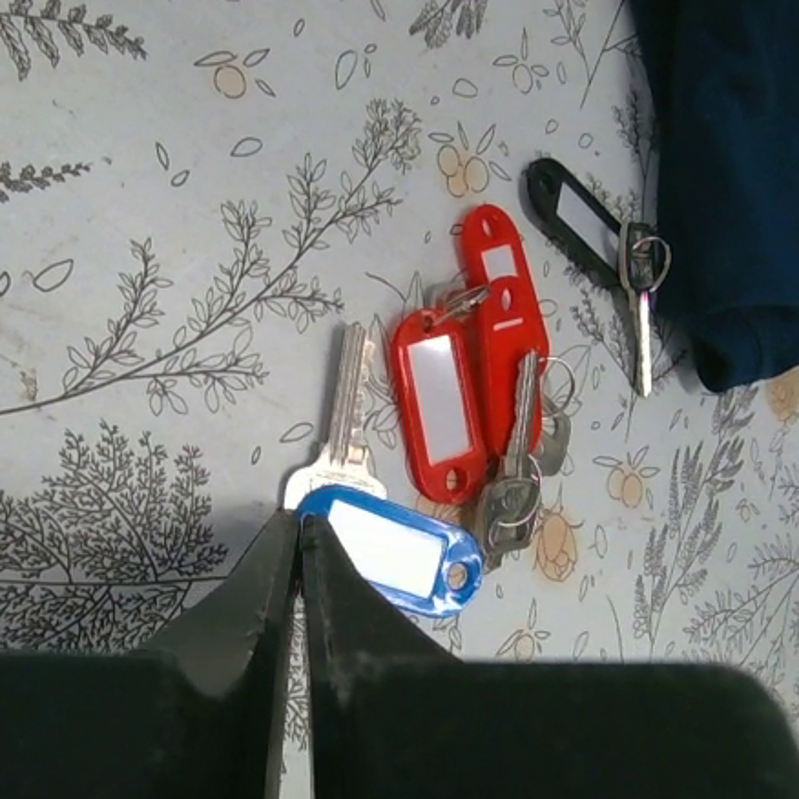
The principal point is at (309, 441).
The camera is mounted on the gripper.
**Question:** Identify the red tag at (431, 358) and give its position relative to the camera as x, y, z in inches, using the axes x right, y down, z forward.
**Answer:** (1.2, -0.8, 6.8)

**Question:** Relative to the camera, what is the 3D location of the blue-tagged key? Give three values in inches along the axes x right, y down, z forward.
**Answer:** (1.0, 1.1, 6.4)

